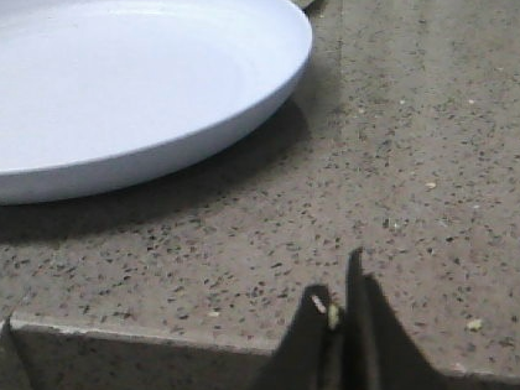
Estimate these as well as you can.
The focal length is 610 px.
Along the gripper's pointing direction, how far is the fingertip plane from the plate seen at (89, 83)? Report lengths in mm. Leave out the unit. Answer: 211
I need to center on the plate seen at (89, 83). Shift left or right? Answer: left
